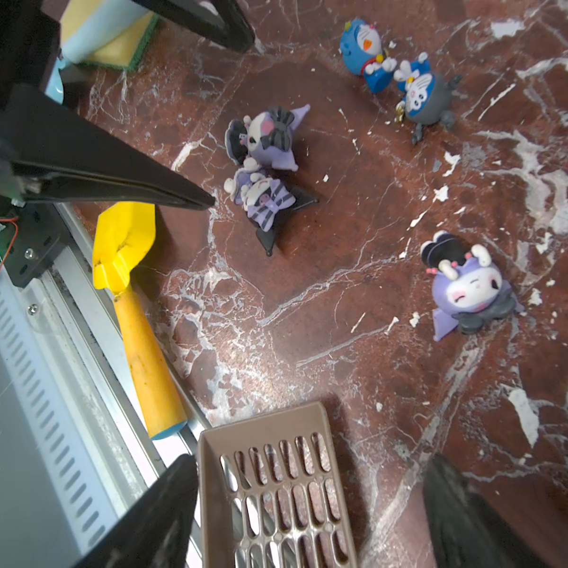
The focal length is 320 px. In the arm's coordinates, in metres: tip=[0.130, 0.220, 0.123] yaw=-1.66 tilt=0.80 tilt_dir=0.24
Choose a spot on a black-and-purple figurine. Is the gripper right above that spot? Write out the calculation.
Black-and-purple figurine: at (474, 297)
Where the gripper would land: (361, 423)
Offset right in the image ≈ 0.067 m
Offset up in the image ≈ 0.062 m
Image right, in the arm's axes = (cos(yaw), sin(yaw)) = (cos(-1.66), sin(-1.66)) = (-0.089, -0.996)
Image up, in the arm's axes = (-sin(yaw), cos(yaw)) = (0.996, -0.089)
Move = offset right * image right + offset up * image up = 0.067 * (-0.089, -0.996) + 0.062 * (0.996, -0.089) = (0.056, -0.072) m
Target = tip + move = (0.130, 0.220) + (0.056, -0.072) = (0.186, 0.148) m
Distance to move = sqrt(0.056^2 + (-0.072)^2) = 0.091 m
Lined up (within 0.02 m)? 0.091 >= 0.02, so no
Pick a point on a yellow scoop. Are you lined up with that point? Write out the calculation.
Yellow scoop: at (124, 239)
Where the gripper would land: (361, 423)
Offset right in the image ≈ -0.176 m
Offset up in the image ≈ 0.126 m
Image right, in the arm's axes = (cos(yaw), sin(yaw)) = (cos(-1.66), sin(-1.66)) = (-0.089, -0.996)
Image up, in the arm's axes = (-sin(yaw), cos(yaw)) = (0.996, -0.089)
Move = offset right * image right + offset up * image up = -0.176 * (-0.089, -0.996) + 0.126 * (0.996, -0.089) = (0.141, 0.164) m
Target = tip + move = (0.130, 0.220) + (0.141, 0.164) = (0.271, 0.384) m
Distance to move = sqrt(0.141^2 + 0.164^2) = 0.216 m
Lined up (within 0.02 m)? 0.216 >= 0.02, so no
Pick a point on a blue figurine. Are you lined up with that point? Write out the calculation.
Blue figurine: at (367, 62)
Where the gripper would land: (361, 423)
Offset right in the image ≈ 0.020 m
Offset up in the image ≈ 0.233 m
Image right, in the arm's axes = (cos(yaw), sin(yaw)) = (cos(-1.66), sin(-1.66)) = (-0.089, -0.996)
Image up, in the arm's axes = (-sin(yaw), cos(yaw)) = (0.996, -0.089)
Move = offset right * image right + offset up * image up = 0.020 * (-0.089, -0.996) + 0.233 * (0.996, -0.089) = (0.230, -0.041) m
Target = tip + move = (0.130, 0.220) + (0.230, -0.041) = (0.360, 0.179) m
Distance to move = sqrt(0.230^2 + (-0.041)^2) = 0.234 m
Lined up (within 0.02 m)? 0.234 >= 0.02, so no
